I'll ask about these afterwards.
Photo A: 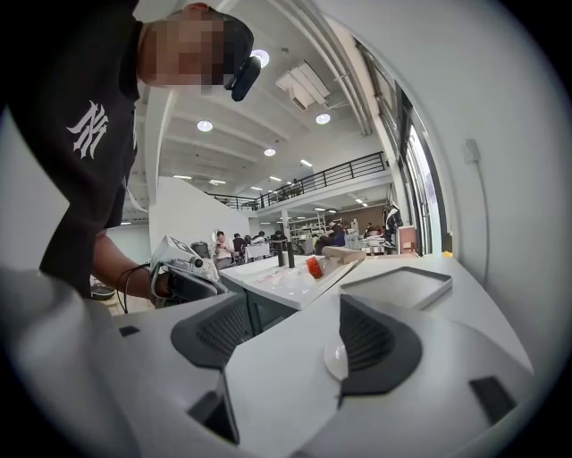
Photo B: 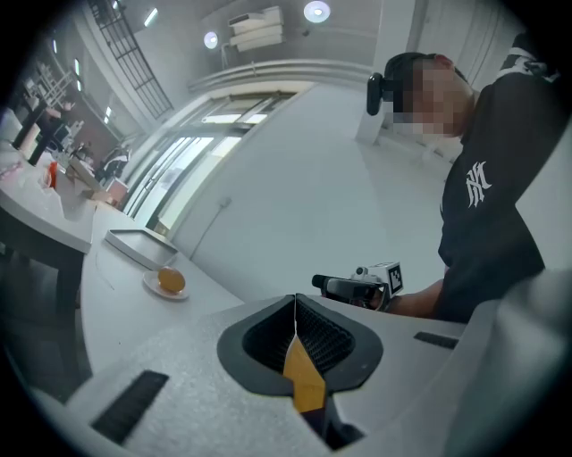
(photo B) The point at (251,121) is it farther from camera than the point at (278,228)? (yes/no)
yes
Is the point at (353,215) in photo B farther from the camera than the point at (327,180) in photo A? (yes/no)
no
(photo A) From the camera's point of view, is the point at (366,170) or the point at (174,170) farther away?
point at (174,170)
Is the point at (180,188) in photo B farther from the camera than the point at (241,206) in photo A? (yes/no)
no
